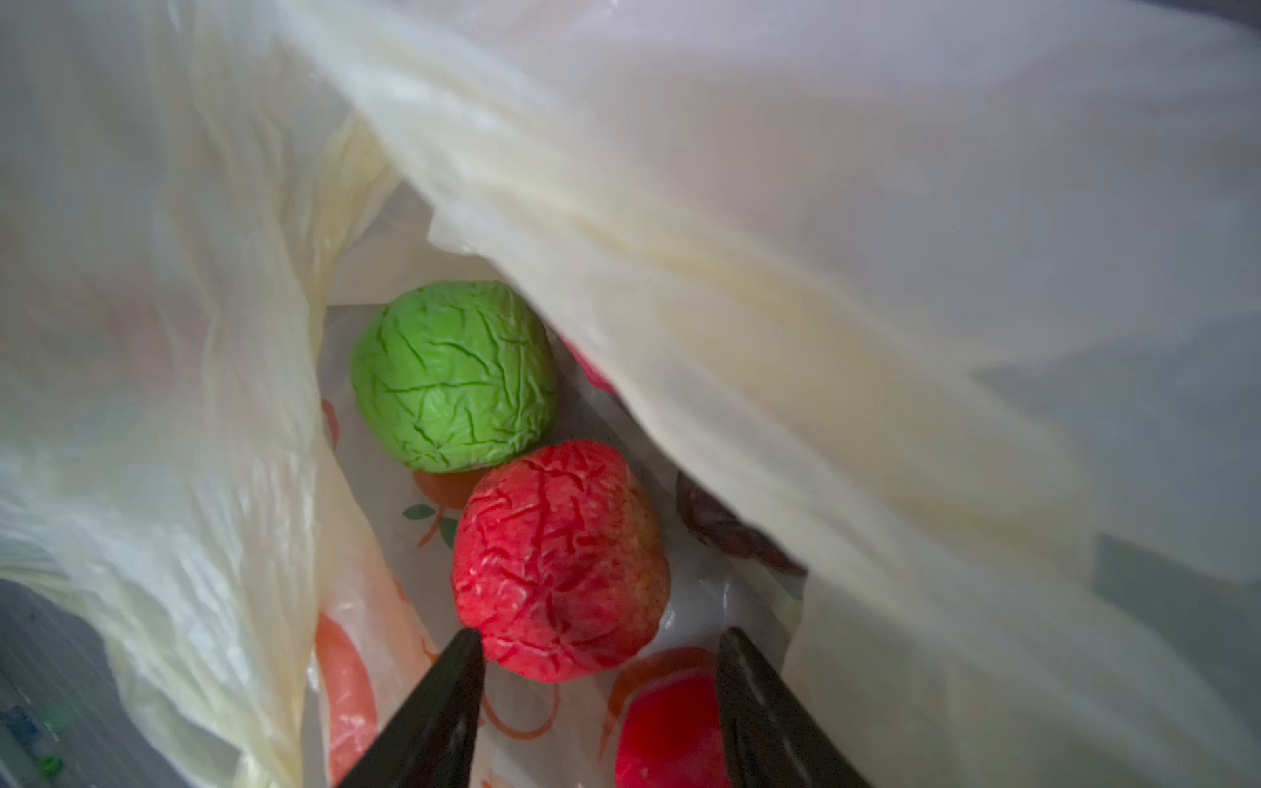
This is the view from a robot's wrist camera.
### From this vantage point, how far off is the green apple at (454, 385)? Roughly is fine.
I'd estimate 12 centimeters.

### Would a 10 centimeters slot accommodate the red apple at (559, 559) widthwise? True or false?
true

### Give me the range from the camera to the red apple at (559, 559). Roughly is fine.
Looks like 11 centimeters.

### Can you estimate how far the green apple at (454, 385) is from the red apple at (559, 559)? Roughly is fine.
They're about 5 centimeters apart.

